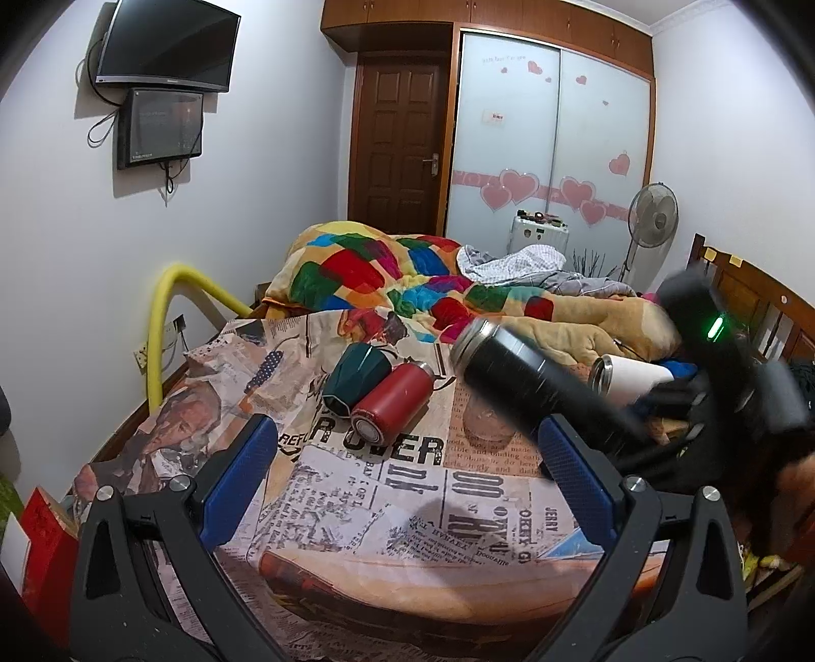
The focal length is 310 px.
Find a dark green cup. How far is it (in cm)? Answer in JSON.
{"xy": [363, 366], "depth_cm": 39.6}
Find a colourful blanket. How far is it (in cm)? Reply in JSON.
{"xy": [341, 265], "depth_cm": 82.5}
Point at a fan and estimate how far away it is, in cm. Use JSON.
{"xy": [655, 210], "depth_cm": 133.6}
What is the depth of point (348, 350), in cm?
42.0
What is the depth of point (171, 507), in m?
0.05
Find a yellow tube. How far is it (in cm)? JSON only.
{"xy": [179, 272], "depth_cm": 103.1}
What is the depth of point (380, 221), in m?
2.88
